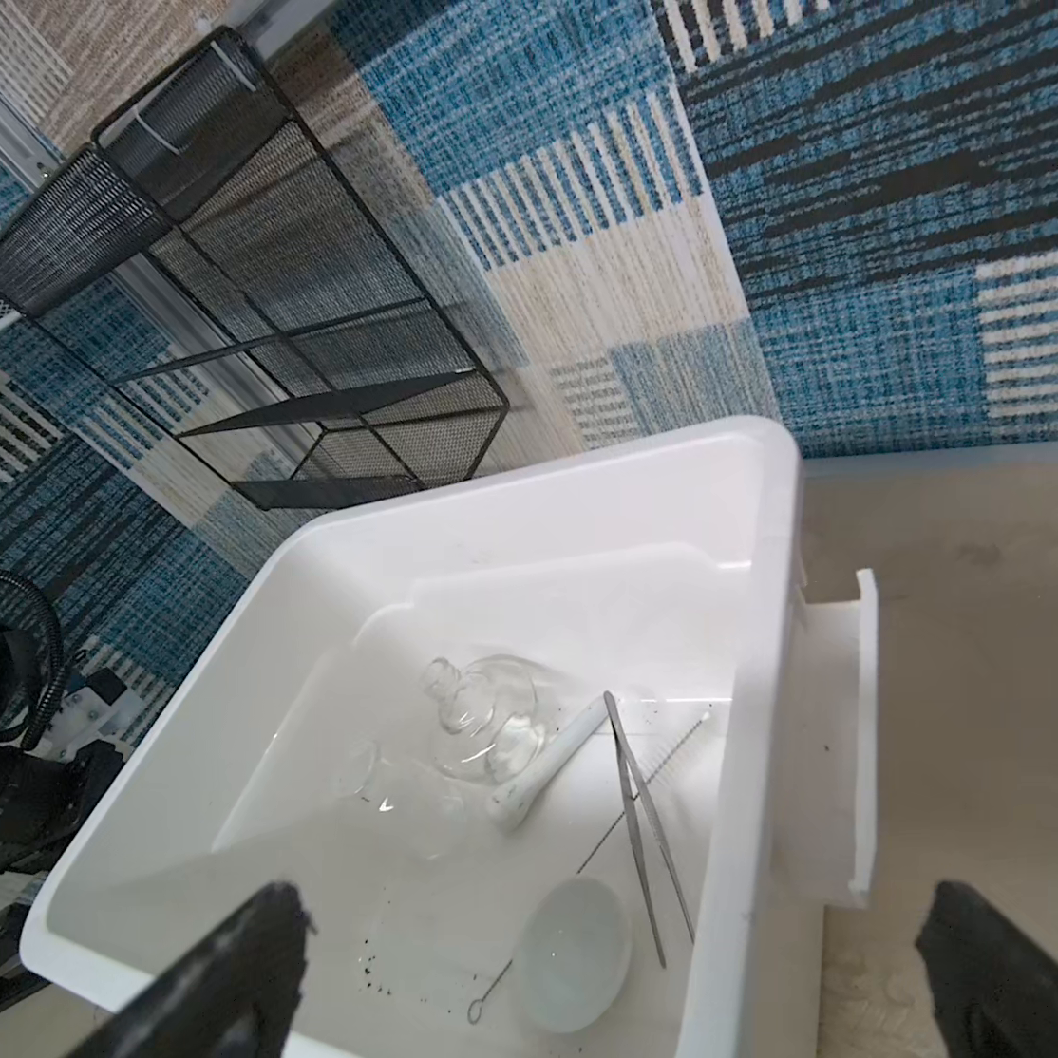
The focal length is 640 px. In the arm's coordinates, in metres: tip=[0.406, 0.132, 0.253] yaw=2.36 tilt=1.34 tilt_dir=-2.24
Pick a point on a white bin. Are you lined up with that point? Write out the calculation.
White bin: at (532, 481)
Spot straight below the gripper: (747, 1044)
Offset right in the image ~ -0.071 m
Offset up in the image ~ 0.229 m
Image right, in the arm's axes = (cos(yaw), sin(yaw)) = (cos(2.36), sin(2.36)) = (-0.710, 0.704)
Image up, in the arm's axes = (-sin(yaw), cos(yaw)) = (-0.704, -0.710)
Move = offset right * image right + offset up * image up = -0.071 * (-0.710, 0.704) + 0.229 * (-0.704, -0.710) = (-0.111, -0.213) m
New position = tip + move = (0.406, 0.132) + (-0.111, -0.213) = (0.295, -0.081) m
Distance to move = sqrt((-0.111)**2 + (-0.213)**2) = 0.240 m
Lined up (within 0.02 m)? 0.240 >= 0.02, so no
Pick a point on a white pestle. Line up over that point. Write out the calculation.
White pestle: at (552, 765)
Spot straight below the gripper: (747, 1044)
Offset right in the image ~ -0.148 m
Offset up in the image ~ 0.189 m
Image right, in the arm's axes = (cos(yaw), sin(yaw)) = (cos(2.36), sin(2.36)) = (-0.710, 0.704)
Image up, in the arm's axes = (-sin(yaw), cos(yaw)) = (-0.704, -0.710)
Move = offset right * image right + offset up * image up = -0.148 * (-0.710, 0.704) + 0.189 * (-0.704, -0.710) = (-0.028, -0.238) m
New position = tip + move = (0.406, 0.132) + (-0.028, -0.238) = (0.378, -0.106) m
Distance to move = sqrt((-0.028)**2 + (-0.238)**2) = 0.240 m
Lined up before the move (within 0.02 m)? 0.240 >= 0.02, so no
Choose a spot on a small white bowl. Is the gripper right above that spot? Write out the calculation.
Small white bowl: at (571, 953)
Spot straight below the gripper: (747, 1044)
Offset right in the image ~ -0.132 m
Offset up in the image ~ 0.085 m
Image right, in the arm's axes = (cos(yaw), sin(yaw)) = (cos(2.36), sin(2.36)) = (-0.710, 0.704)
Image up, in the arm's axes = (-sin(yaw), cos(yaw)) = (-0.704, -0.710)
Move = offset right * image right + offset up * image up = -0.132 * (-0.710, 0.704) + 0.085 * (-0.704, -0.710) = (0.034, -0.153) m
New position = tip + move = (0.406, 0.132) + (0.034, -0.153) = (0.440, -0.021) m
Distance to move = sqrt(0.034**2 + (-0.153)**2) = 0.157 m
Lined up (within 0.02 m)? 0.157 >= 0.02, so no
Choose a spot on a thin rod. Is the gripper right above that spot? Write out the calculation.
Thin rod: at (480, 1002)
Spot straight below the gripper: (747, 1044)
Offset right in the image ~ -0.190 m
Offset up in the image ~ 0.074 m
Image right, in the arm's axes = (cos(yaw), sin(yaw)) = (cos(2.36), sin(2.36)) = (-0.710, 0.704)
Image up, in the arm's axes = (-sin(yaw), cos(yaw)) = (-0.704, -0.710)
Move = offset right * image right + offset up * image up = -0.190 * (-0.710, 0.704) + 0.074 * (-0.704, -0.710) = (0.083, -0.186) m
New position = tip + move = (0.406, 0.132) + (0.083, -0.186) = (0.489, -0.054) m
Distance to move = sqrt(0.083**2 + (-0.186)**2) = 0.204 m
Lined up (within 0.02 m)? 0.204 >= 0.02, so no
